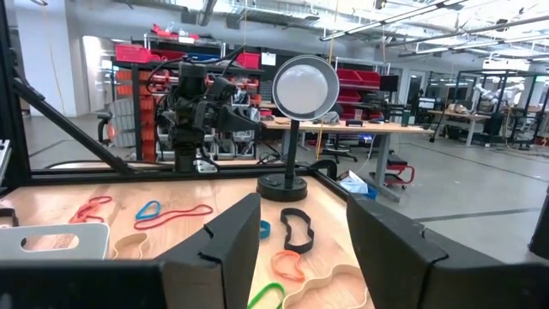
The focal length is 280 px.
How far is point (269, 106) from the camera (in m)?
2.585
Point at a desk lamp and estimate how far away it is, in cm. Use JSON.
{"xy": [305, 82], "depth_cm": 51.0}
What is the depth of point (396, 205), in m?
2.616
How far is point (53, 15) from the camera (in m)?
4.472
